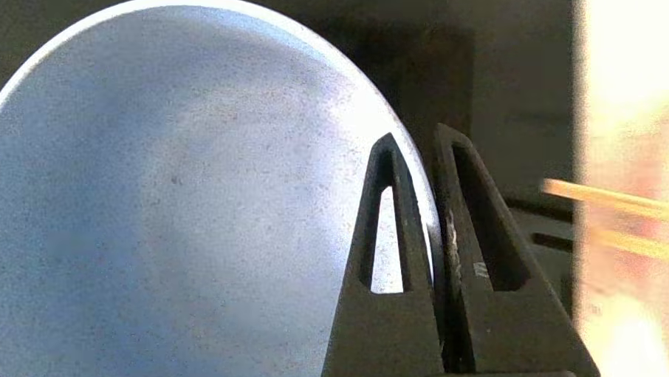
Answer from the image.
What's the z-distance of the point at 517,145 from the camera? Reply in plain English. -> The z-distance from the camera to the point at 517,145 is 6.8 inches.
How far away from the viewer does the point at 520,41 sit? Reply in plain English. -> The camera sees the point at 520,41 at a depth of 7.0 inches.
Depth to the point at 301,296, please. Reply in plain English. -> In camera coordinates, the point at 301,296 has a depth of 6.8 inches.
